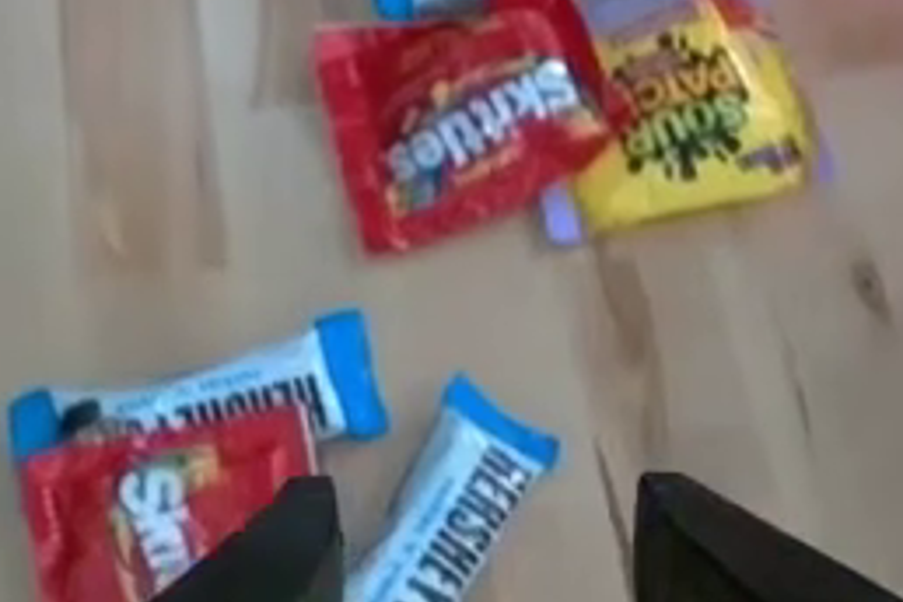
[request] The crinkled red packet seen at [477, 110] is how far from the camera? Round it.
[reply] The crinkled red packet seen at [477, 110] sits about 31 cm away.
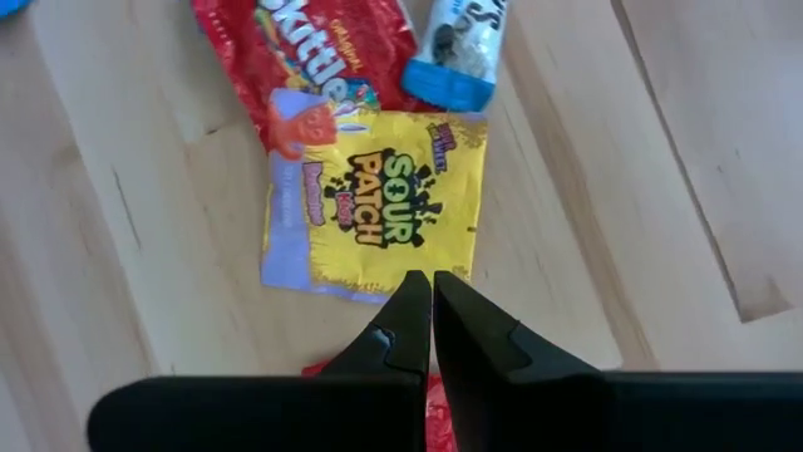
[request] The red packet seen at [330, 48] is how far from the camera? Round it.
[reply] The red packet seen at [330, 48] sits about 15 cm away.
